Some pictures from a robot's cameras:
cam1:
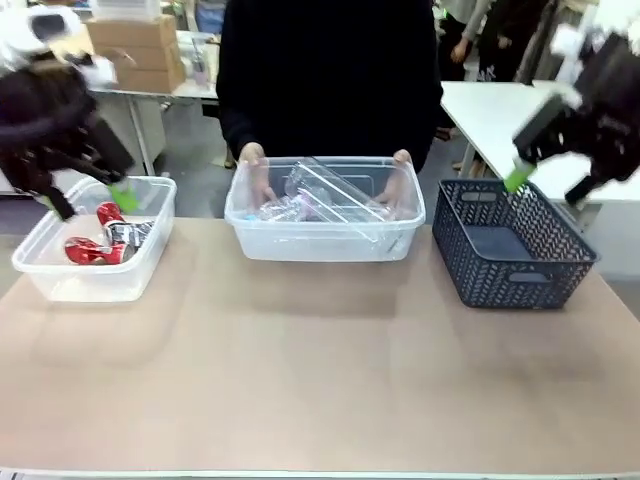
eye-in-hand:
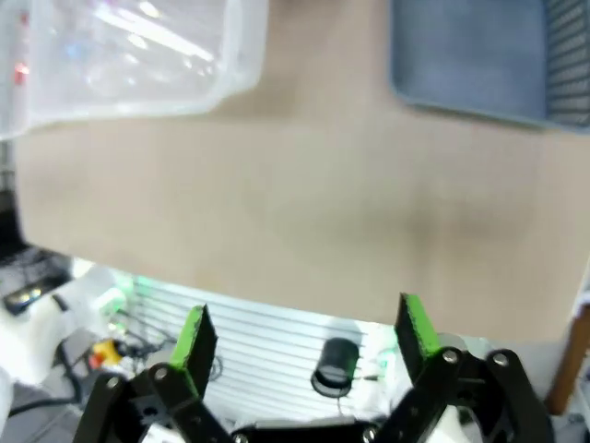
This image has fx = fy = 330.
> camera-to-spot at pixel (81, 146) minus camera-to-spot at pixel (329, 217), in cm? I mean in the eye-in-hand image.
10.4 cm.
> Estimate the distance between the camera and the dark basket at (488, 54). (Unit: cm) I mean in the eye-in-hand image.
33.3 cm.
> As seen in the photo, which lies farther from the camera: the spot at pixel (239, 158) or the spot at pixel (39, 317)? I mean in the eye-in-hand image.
The spot at pixel (39, 317).
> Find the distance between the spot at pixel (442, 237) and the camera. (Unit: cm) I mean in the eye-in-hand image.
40.9 cm.
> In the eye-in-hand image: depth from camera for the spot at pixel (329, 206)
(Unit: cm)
44.3 cm.
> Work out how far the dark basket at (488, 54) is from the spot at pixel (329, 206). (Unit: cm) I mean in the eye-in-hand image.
29.7 cm.
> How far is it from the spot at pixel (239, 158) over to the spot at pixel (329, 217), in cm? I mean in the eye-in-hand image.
15.3 cm.
